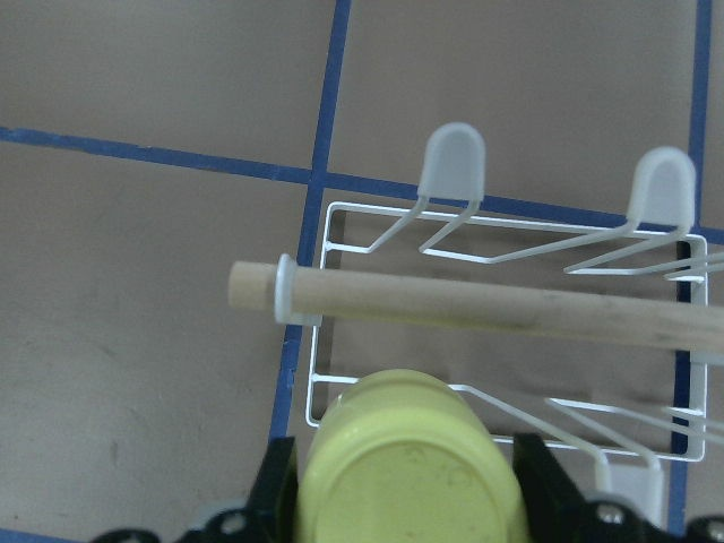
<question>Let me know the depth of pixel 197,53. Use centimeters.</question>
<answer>33.9 cm.</answer>
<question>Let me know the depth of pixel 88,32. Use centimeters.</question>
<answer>34.0 cm.</answer>
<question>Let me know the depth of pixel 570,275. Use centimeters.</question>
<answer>32.1 cm.</answer>
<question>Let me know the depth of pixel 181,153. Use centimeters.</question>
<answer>33.0 cm.</answer>
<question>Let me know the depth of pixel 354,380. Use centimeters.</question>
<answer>30.3 cm.</answer>
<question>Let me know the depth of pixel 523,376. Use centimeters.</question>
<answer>31.3 cm.</answer>
